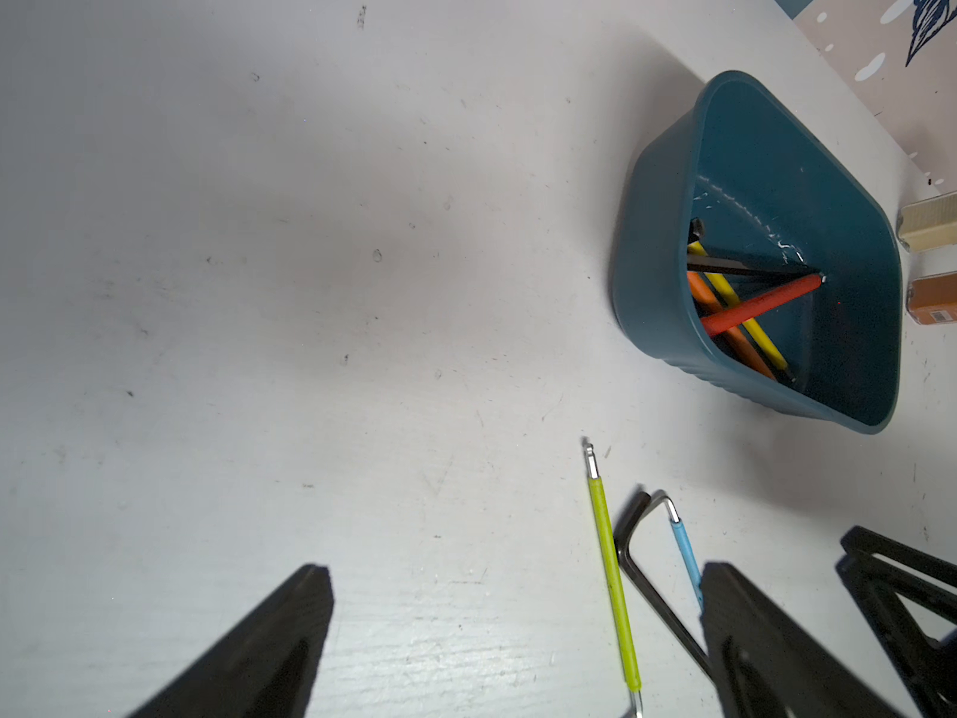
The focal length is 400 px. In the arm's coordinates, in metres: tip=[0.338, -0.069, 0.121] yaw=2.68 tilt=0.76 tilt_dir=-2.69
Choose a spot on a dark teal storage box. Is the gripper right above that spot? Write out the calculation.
Dark teal storage box: at (737, 168)
Spot straight below the gripper: (401, 488)
Gap right in the image ≈ 0.217 m
Gap up in the image ≈ 0.187 m
Image right, in the arm's axes = (cos(yaw), sin(yaw)) = (cos(2.68), sin(2.68)) = (-0.895, 0.445)
Image up, in the arm's axes = (-sin(yaw), cos(yaw)) = (-0.445, -0.895)
Move = gap right · image right + gap up · image up = 0.217 · (-0.895, 0.445) + 0.187 · (-0.445, -0.895) = (-0.277, -0.071) m
New position = tip + move = (0.338, -0.069) + (-0.277, -0.071) = (0.061, -0.140) m
Length of the move = √((-0.277)² + (-0.071)²) = 0.286 m
Lined up (within 0.02 m)? 0.286 ≥ 0.02, so no
